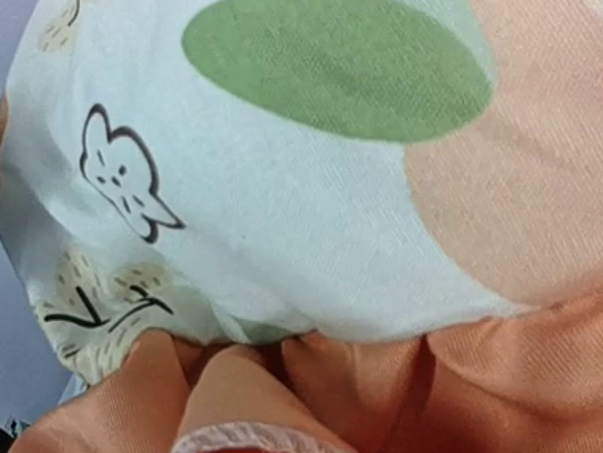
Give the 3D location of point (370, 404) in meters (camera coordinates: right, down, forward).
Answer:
(0.011, 0.027, 0.080)

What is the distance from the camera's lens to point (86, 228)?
9.8 centimetres

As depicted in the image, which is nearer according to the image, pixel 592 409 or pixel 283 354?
pixel 592 409

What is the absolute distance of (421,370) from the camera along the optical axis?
0.262 ft

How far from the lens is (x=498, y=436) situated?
69 mm

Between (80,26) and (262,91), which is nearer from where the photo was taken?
(262,91)

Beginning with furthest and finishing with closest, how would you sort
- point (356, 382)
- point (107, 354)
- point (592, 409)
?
point (107, 354) → point (356, 382) → point (592, 409)

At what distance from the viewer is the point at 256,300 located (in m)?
0.085

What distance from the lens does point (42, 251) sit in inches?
4.37

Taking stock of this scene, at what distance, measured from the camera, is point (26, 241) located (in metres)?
0.114

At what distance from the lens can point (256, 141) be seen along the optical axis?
0.066 meters

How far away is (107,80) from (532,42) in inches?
2.34

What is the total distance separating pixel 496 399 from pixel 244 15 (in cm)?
6.0

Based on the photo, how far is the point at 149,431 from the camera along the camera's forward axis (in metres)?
0.080

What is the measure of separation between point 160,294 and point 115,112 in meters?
0.036

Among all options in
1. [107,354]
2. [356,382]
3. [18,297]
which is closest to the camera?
[356,382]

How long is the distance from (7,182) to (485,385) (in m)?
0.105

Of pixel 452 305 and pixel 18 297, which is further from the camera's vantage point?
pixel 18 297

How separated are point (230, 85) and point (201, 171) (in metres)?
0.013

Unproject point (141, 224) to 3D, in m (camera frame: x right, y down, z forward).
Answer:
(-0.025, -0.001, 0.084)

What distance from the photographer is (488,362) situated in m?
0.070

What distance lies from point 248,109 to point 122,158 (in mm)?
26

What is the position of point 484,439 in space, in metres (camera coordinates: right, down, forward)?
(0.026, 0.029, 0.070)
